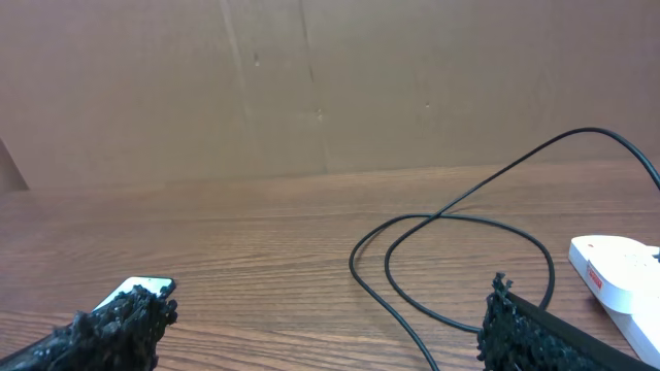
The image puts pixel (626, 99) at a depth of 50.1cm.
The distance between the lens and the strip located at (619, 278) is 25.4cm.
Looking through the camera, pixel (348, 47) is about 56.1cm away.
The depth of pixel (358, 143) is 62.5cm.
Pixel (506, 187) lies at roughly 50.5cm from the camera.
The Euclidean distance from the strip located at (619, 278) to pixel (100, 176) measures 95.2cm.
